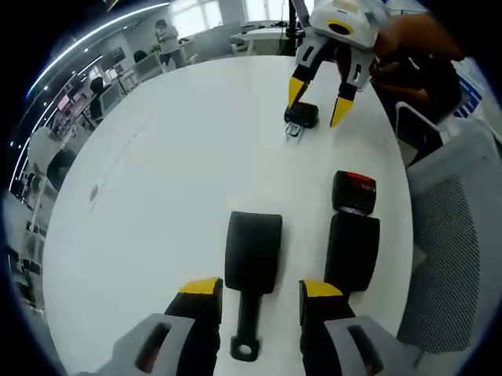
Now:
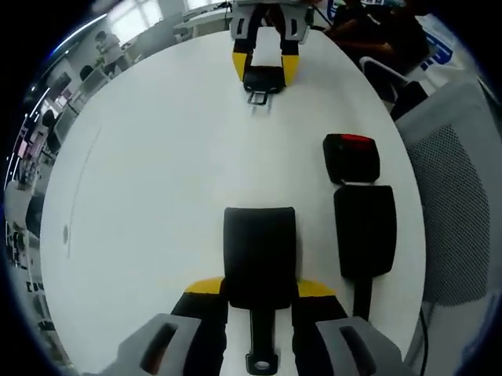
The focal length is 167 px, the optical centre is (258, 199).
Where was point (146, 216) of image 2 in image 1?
[180, 198]
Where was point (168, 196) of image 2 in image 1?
[203, 188]
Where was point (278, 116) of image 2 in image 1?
[306, 148]
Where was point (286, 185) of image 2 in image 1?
[298, 203]
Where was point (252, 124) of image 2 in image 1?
[284, 150]
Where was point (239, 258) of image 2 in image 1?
[247, 243]
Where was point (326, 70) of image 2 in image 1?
[358, 114]
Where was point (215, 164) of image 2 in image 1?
[247, 174]
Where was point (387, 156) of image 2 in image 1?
[391, 198]
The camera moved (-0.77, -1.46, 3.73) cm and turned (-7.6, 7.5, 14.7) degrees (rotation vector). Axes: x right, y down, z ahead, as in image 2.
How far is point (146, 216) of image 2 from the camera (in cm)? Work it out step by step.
Same point in image 1: (180, 198)
Lens distortion: too large to triangulate
Estimated depth ≈ 14.2 cm
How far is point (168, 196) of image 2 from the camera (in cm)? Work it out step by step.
Same point in image 1: (203, 188)
Lens distortion: too large to triangulate
Estimated depth ≈ 14.6 cm
